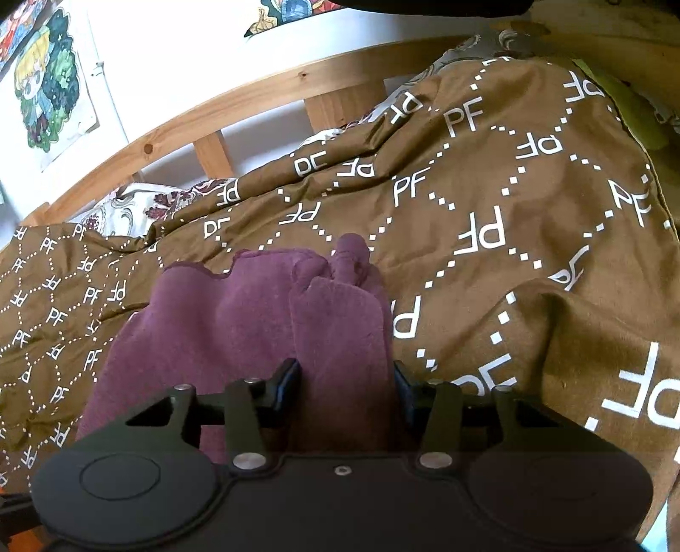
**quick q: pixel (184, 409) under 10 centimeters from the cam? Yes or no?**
yes

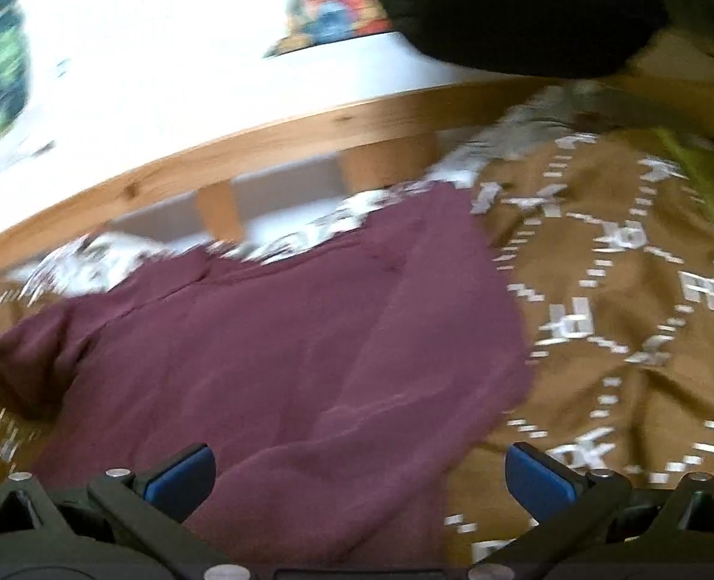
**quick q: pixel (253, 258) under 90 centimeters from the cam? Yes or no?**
yes

